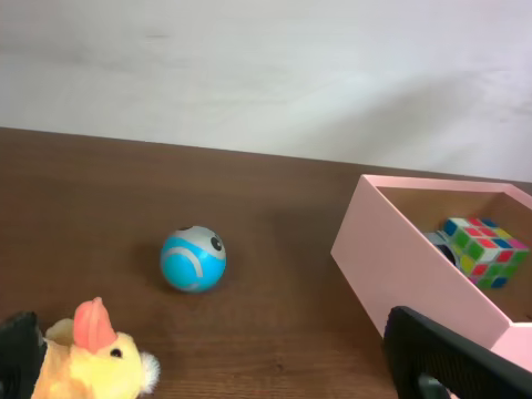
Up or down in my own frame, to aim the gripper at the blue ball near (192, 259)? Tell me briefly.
It's down.
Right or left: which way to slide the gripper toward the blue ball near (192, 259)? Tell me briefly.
Left.
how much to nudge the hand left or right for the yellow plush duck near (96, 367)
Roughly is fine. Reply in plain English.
7 centimetres left to line up with the yellow plush duck near (96, 367).
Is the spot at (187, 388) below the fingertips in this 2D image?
Yep.
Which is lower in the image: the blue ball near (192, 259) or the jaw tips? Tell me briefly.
In the image, the jaw tips appear lower than the blue ball near (192, 259).
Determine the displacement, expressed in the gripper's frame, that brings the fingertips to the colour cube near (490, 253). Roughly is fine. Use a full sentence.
Move the gripper 28 centimetres right, 13 centimetres down and 23 centimetres forward.
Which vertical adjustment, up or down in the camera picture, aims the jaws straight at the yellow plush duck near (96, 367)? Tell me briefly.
Down from the camera's view.
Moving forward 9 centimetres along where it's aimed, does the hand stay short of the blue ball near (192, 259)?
yep
